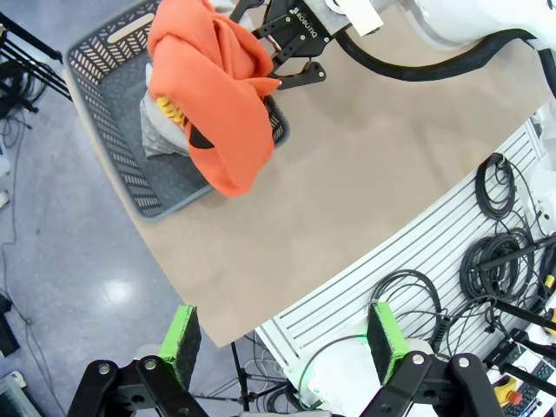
### What's the depth to the spot at 303,13, in centimeters? Just the number.
27.8

### What depth does the camera see the spot at 10,247 at, in centimeters? Just the number.
120.6

### Compared to the table at pixel 347,190, how much farther from the lens is the spot at 410,253, in centimeters? Just the number.
17.0

